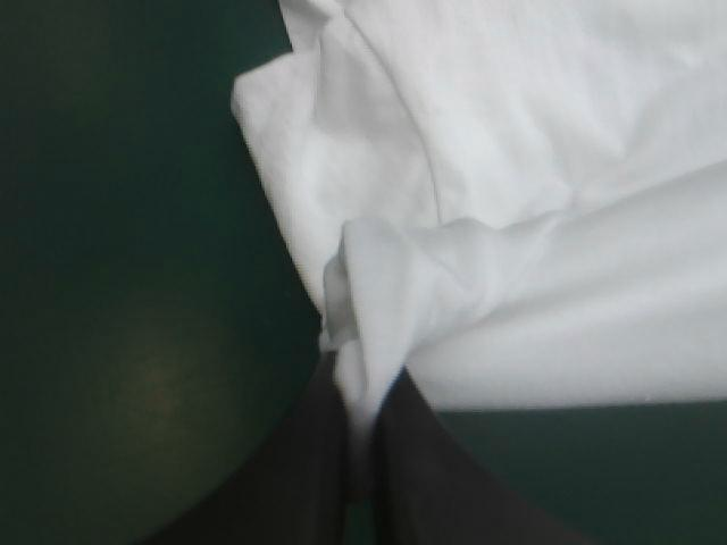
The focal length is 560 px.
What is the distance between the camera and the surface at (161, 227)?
around 0.231 m
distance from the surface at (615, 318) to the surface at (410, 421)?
around 0.142 m
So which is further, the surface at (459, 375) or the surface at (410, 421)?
the surface at (459, 375)
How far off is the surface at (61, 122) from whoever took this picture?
around 0.235 m
